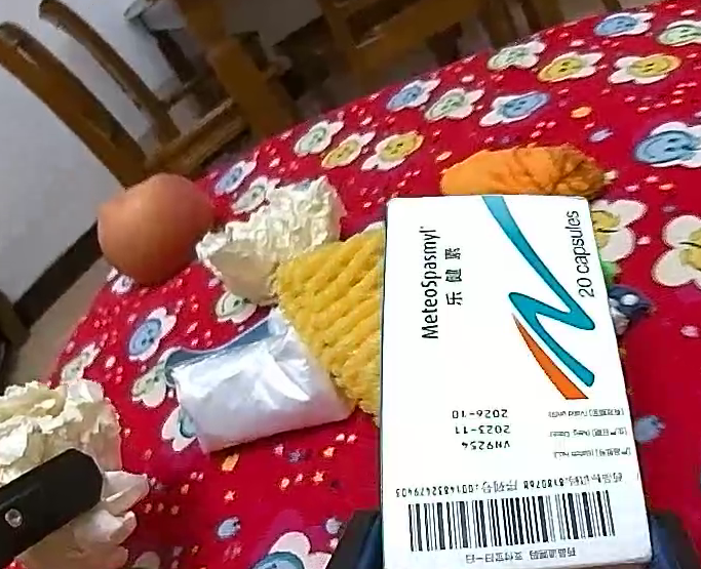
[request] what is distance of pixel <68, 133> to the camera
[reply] 2.307m
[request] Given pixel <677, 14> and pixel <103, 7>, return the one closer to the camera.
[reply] pixel <677, 14>
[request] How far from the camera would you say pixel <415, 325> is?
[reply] 0.129m
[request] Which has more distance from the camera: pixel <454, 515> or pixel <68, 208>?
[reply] pixel <68, 208>
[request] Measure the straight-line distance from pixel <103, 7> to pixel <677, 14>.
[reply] 2.233m
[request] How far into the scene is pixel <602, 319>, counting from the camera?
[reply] 0.124m
